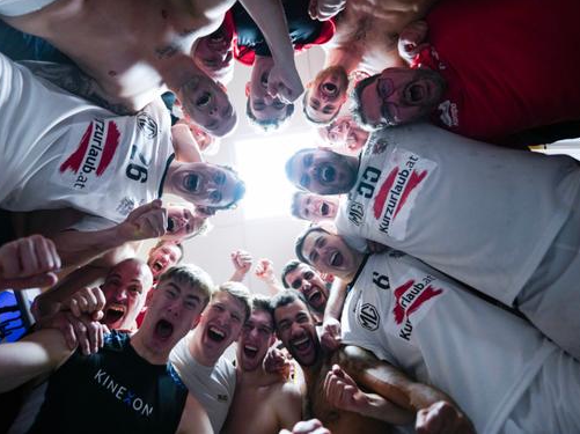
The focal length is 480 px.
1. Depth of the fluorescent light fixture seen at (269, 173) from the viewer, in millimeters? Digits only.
2773
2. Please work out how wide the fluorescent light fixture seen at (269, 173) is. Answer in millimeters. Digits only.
518
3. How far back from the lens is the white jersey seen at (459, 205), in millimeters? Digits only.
1272
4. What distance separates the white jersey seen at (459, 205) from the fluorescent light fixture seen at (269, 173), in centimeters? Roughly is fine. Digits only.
157
